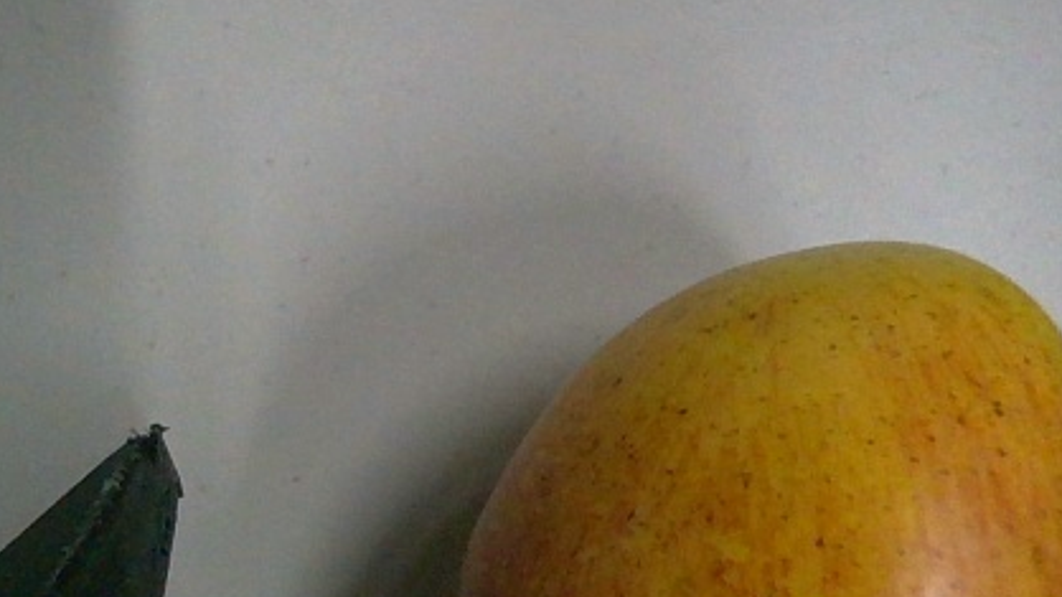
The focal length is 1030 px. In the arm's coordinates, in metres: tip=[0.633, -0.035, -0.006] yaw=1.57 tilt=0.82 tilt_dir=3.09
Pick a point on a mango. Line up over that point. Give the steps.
Mango: at (679, 489)
Going straight down, the gripper lands at: (586, 476)
Gap right in the picture ≈ 0.002 m
Gap up in the picture ≈ -0.003 m
Picture right, in the arm's axes = (cos(yaw), sin(yaw)) = (cos(1.57), sin(1.57)) = (0.001, 1.000)
Picture up, in the arm's axes = (-sin(yaw), cos(yaw)) = (-1.000, 0.001)
Move = gap right × picture right + gap up × picture up = 0.002 × (0.001, 1.000) + (-0.003) × (-1.000, 0.001) = (0.003, 0.002) m
Goal = tip + move = (0.633, -0.035) + (0.003, 0.002) = (0.636, -0.033) m
Length of the move = √(0.003² + 0.002²) = 0.004 m
Lined up already (within 0.02 m)? 0.004 < 0.02, so yes
